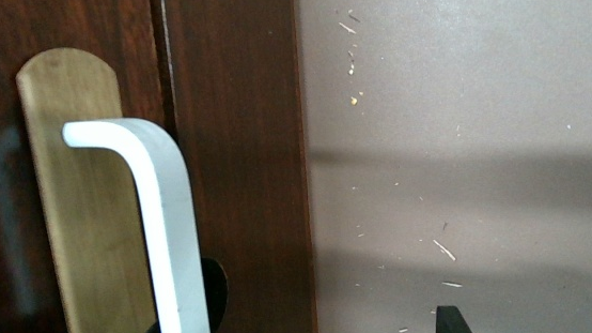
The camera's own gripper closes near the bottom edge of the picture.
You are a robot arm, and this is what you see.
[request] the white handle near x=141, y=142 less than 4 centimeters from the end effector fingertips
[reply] No
